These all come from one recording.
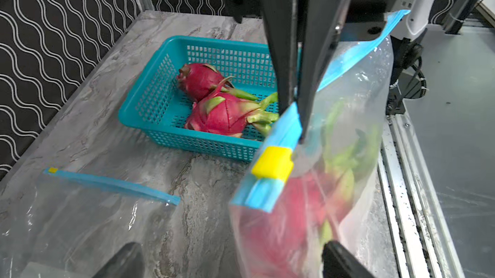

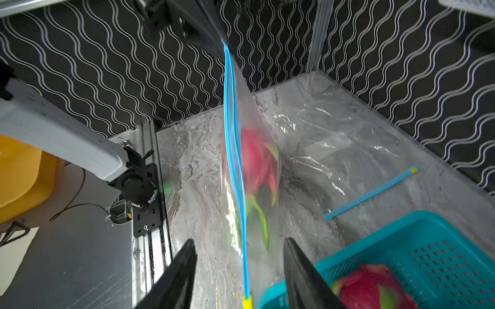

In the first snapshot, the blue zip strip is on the left.
